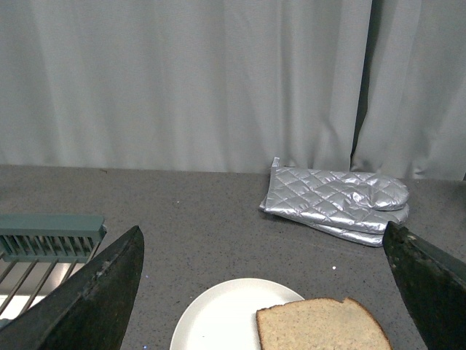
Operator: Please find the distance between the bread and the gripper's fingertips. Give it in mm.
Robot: 283
